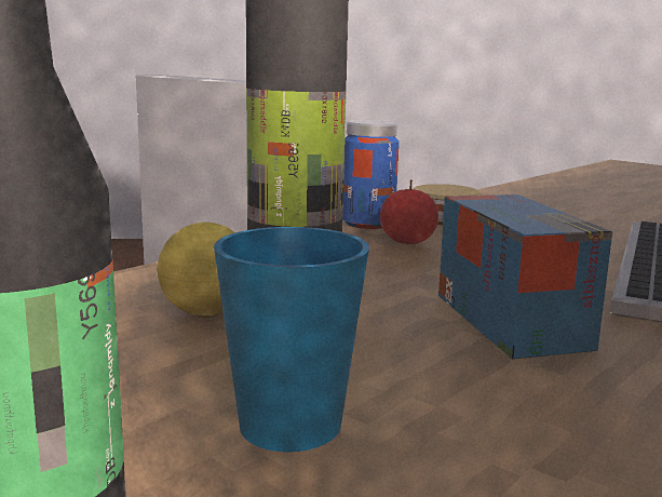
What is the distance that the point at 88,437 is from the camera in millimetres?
228

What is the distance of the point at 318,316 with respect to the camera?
31.0cm

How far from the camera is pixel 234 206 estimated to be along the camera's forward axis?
5.807 feet

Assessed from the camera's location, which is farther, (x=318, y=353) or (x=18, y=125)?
(x=318, y=353)

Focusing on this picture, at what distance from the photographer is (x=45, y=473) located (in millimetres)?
220

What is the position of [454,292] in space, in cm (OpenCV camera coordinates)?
(9.4, 3.3, 52.3)

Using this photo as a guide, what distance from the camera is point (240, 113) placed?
169.2 cm

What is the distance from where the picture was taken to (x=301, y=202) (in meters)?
0.599

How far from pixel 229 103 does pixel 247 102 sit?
114.6 centimetres

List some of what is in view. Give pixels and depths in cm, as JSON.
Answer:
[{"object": "ball", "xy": [192, 268], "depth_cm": 46.9}, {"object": "box", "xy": [524, 273], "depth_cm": 42.5}, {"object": "bottle", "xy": [296, 82], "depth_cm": 57.1}]

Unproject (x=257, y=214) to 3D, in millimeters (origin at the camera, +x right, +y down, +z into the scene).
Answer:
(-65, -30, 615)

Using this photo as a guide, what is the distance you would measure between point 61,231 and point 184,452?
6.40 inches

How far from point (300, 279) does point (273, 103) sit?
31.1 cm

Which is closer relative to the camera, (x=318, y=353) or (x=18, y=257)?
(x=18, y=257)

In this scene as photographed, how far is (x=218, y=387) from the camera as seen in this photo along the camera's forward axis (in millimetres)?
398

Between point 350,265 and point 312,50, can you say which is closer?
point 350,265

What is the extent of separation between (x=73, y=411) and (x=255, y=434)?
0.424 feet

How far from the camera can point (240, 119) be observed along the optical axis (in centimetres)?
169.6
